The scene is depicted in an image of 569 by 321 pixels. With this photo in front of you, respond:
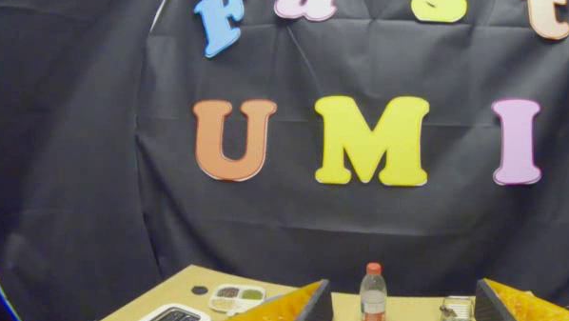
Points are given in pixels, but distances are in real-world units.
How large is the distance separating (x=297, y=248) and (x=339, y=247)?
14.8 centimetres

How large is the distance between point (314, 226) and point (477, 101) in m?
0.71

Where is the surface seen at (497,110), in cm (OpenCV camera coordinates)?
(63.8, -17.9, 76.2)

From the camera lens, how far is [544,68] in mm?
672

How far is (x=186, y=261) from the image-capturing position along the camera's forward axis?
1.16 m

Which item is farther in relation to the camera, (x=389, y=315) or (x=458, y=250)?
(x=458, y=250)

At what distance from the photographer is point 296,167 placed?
1.03 meters

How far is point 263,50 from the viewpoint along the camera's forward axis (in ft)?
3.47

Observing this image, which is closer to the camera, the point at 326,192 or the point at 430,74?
the point at 430,74

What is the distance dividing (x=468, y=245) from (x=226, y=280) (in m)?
0.82

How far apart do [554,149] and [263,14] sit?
46.58 inches

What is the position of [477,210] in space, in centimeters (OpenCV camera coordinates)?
(58.2, 19.0, 80.2)

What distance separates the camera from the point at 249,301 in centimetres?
80.7

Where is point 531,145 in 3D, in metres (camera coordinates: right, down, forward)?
(0.747, -0.052, 0.719)

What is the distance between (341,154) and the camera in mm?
975

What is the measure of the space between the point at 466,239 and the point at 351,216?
38.7 cm

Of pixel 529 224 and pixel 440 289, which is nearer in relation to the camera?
pixel 529 224

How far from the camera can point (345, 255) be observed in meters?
0.97

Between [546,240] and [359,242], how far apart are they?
65.0 centimetres

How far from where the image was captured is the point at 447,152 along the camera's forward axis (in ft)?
2.75

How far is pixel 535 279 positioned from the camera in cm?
71.9
